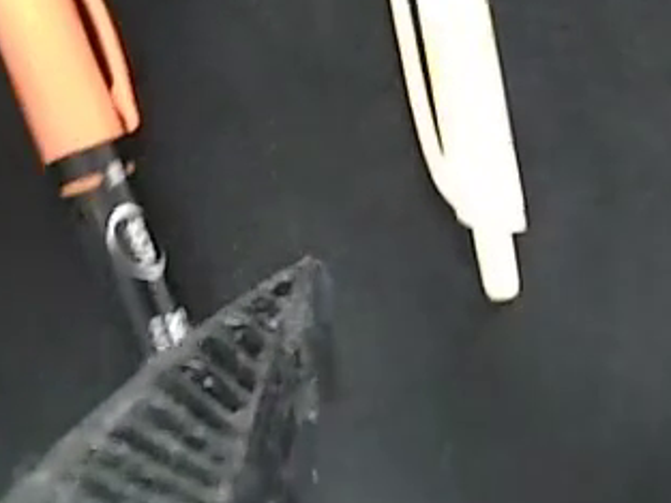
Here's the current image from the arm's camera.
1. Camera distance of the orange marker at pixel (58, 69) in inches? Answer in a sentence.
The depth is 6.4 inches.
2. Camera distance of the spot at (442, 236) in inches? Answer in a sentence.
The depth is 6.9 inches.
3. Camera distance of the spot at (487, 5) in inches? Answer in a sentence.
The depth is 6.7 inches.
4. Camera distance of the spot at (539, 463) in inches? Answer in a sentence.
The depth is 7.1 inches.
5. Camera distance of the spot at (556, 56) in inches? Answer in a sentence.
The depth is 6.7 inches.
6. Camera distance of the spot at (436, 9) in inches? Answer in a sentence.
The depth is 6.5 inches.
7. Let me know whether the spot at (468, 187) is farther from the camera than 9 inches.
no
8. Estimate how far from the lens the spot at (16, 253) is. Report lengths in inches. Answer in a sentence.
It's 7.0 inches away.
